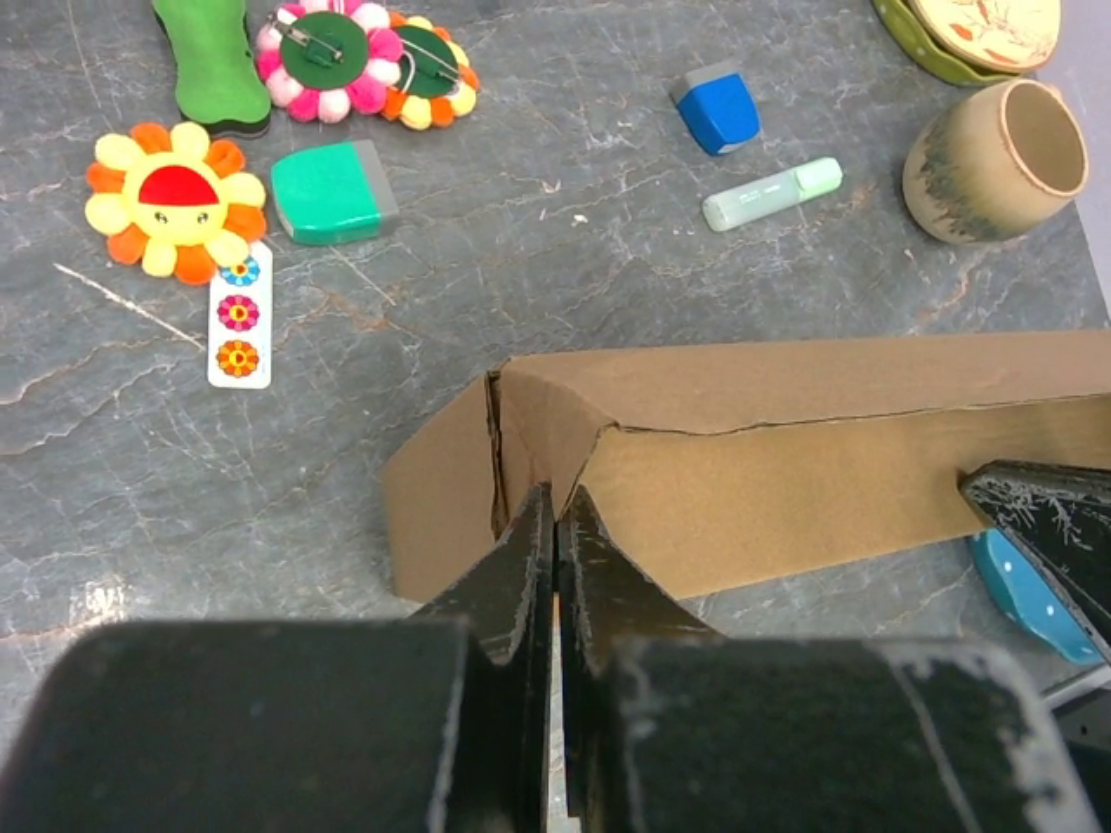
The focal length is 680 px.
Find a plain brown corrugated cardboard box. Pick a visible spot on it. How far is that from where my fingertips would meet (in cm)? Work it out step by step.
Where the fingertips would meet: pixel (558, 503), depth ≈ 14.9 cm
Plain brown corrugated cardboard box: pixel (738, 464), depth ≈ 18.3 cm
Forward = object depth - fingertip depth = 18.3 - 14.9 = 3.4 cm
Right of the fingertips ≈ 4.8 cm
Down from the fingertips ≈ -0.6 cm
Straight-line distance = sqrt(forward^2 + right^2 + down^2) = sqrt(3.4^2 + 4.8^2 + (-0.6)^2) = 5.9 cm
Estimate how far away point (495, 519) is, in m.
0.179
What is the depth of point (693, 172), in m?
0.433
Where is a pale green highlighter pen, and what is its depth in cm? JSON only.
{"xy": [776, 191], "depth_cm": 43.8}
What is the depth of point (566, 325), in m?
0.377
